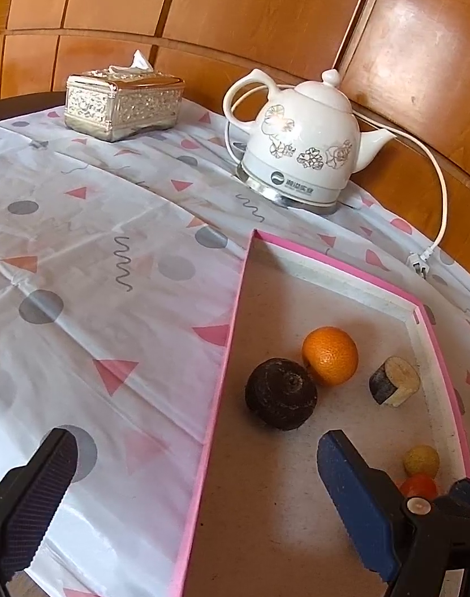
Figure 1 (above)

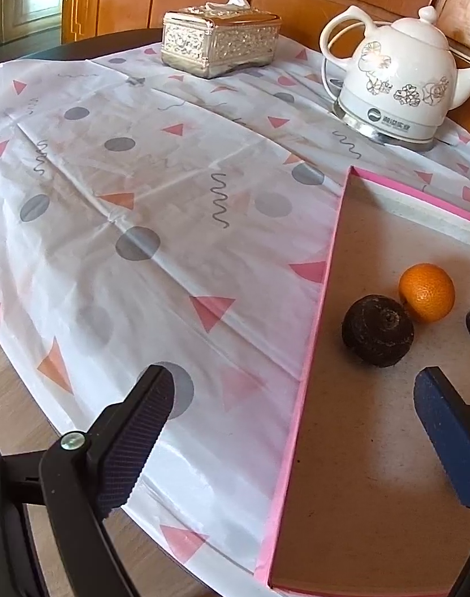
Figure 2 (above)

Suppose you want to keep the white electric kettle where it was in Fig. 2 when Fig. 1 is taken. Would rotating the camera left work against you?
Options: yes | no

no

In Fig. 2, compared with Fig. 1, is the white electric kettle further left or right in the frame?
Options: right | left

right

